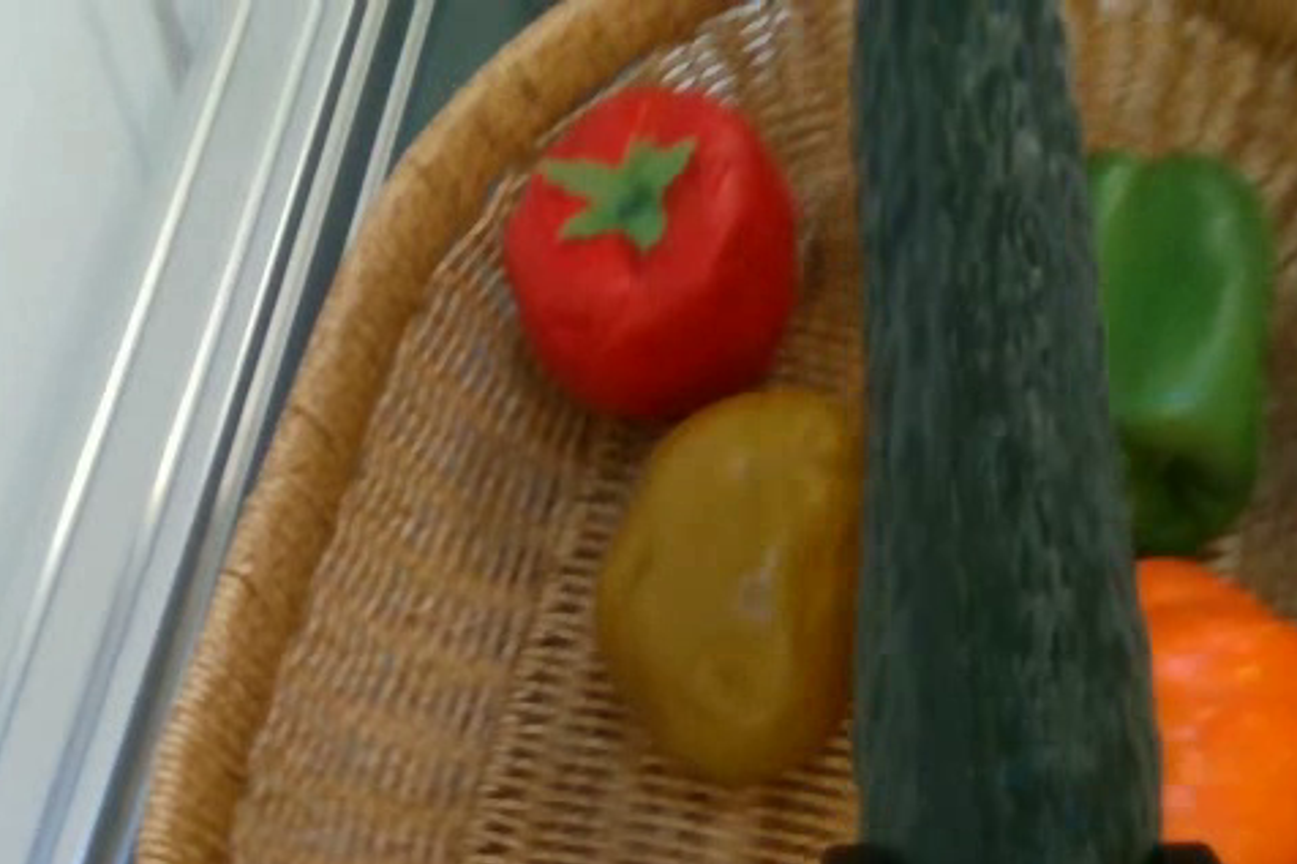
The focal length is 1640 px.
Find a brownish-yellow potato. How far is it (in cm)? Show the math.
Position in the image: (731, 584)
Endpoints: (714, 779), (738, 396)
Span in pixels = √((738 - 714)² + (779 - 396)²) = 384 px
True span ≈ 8.8 cm
Depth = focal length × true span / span in pixels = 1640 × 8.8 / 384 = 37.6 cm
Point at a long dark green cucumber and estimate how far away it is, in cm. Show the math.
Position in the image: (990, 546)
Endpoints: (859, 607), (1134, 588)
Span in pixels = √((1134 - 859)² + (607 - 588)²) = 276 px
True span ≈ 3.1 cm
Depth = focal length × true span / span in pixels = 1640 × 3.1 / 276 = 18.4 cm
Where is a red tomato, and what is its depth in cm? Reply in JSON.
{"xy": [655, 246], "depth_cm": 39.8}
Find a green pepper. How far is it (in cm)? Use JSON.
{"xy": [1181, 303], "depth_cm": 35.1}
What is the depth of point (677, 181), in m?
0.401
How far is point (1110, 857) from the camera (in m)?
0.166
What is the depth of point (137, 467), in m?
0.531
